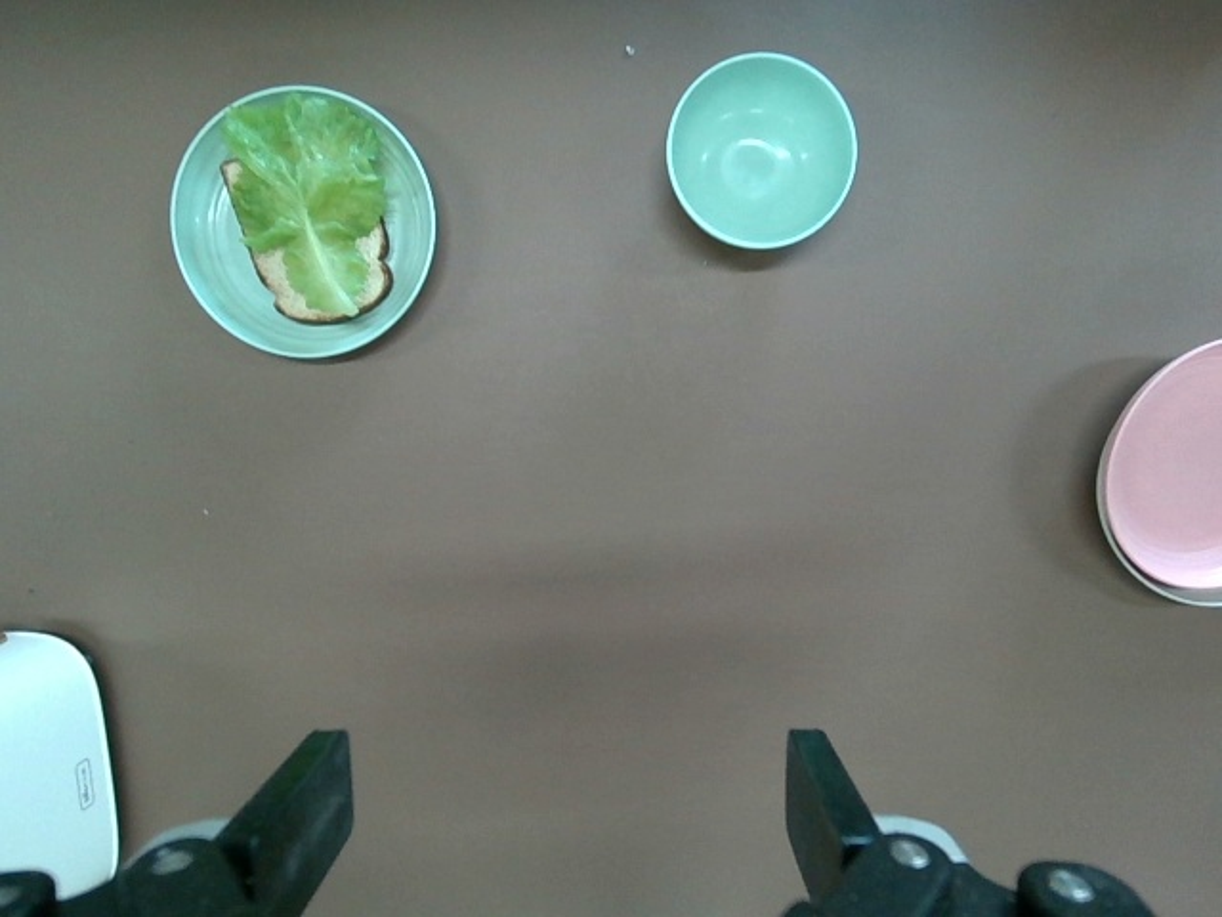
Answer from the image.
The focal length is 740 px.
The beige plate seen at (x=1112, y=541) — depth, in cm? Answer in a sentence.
The z-distance from the camera to the beige plate seen at (x=1112, y=541) is 56.3 cm.
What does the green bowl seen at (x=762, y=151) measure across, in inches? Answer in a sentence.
To fit around the green bowl seen at (x=762, y=151), the fingers should spread 5.5 in.
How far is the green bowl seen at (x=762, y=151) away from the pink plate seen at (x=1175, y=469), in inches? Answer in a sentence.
The vector from the green bowl seen at (x=762, y=151) to the pink plate seen at (x=1175, y=469) has a length of 16.0 in.
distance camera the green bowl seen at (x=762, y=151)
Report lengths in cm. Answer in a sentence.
From the viewpoint of this photo, the green bowl seen at (x=762, y=151) is 55.9 cm away.
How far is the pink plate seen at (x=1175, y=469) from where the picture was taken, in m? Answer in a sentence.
The range from the camera to the pink plate seen at (x=1175, y=469) is 0.573 m.
